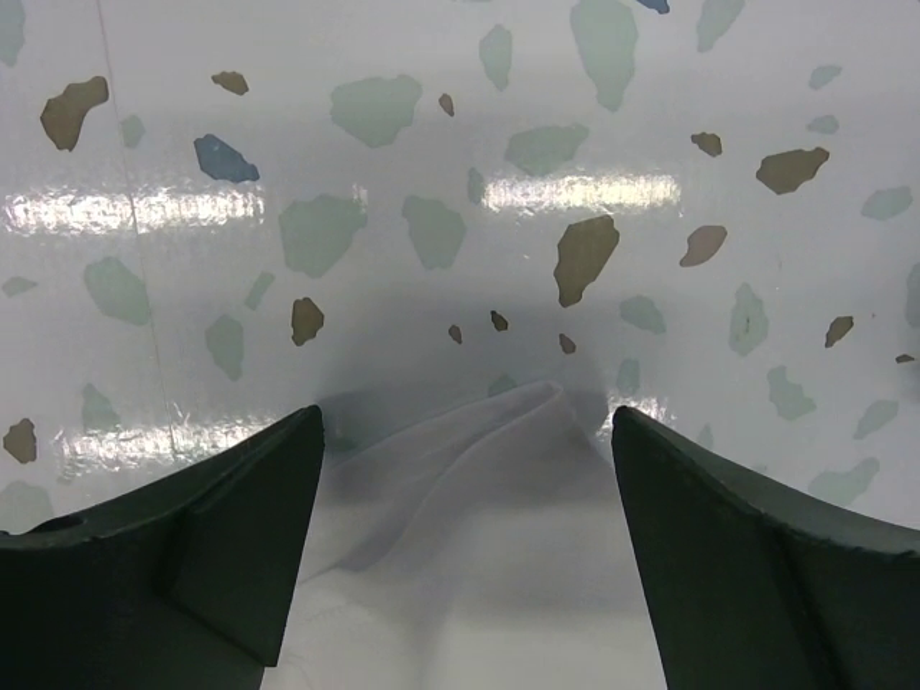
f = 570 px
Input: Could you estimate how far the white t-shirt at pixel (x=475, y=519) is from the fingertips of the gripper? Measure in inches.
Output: 1.3 inches
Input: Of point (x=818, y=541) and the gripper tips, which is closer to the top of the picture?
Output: the gripper tips
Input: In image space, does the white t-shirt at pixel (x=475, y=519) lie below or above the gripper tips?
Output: below
